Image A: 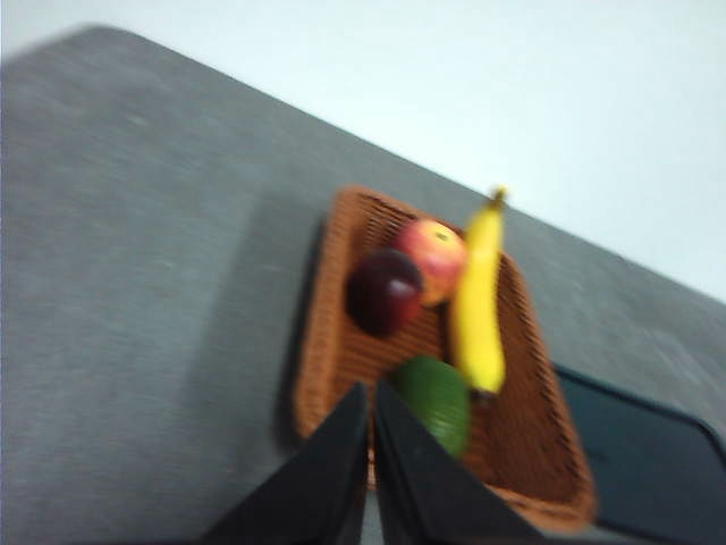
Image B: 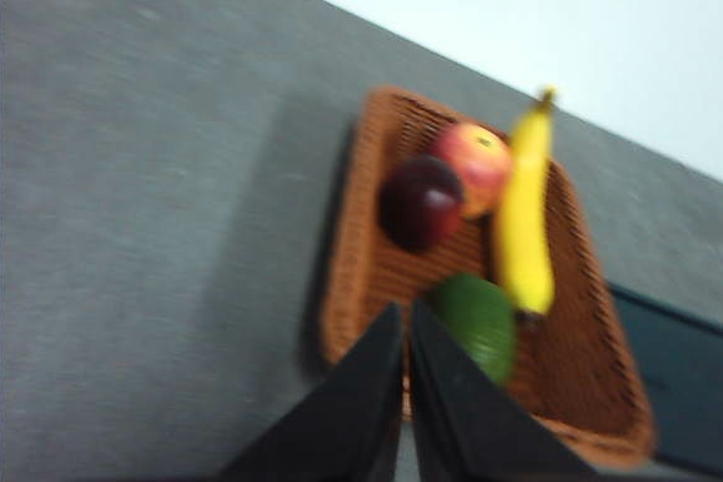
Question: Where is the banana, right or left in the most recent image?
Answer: right

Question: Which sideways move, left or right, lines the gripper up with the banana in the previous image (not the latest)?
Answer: right

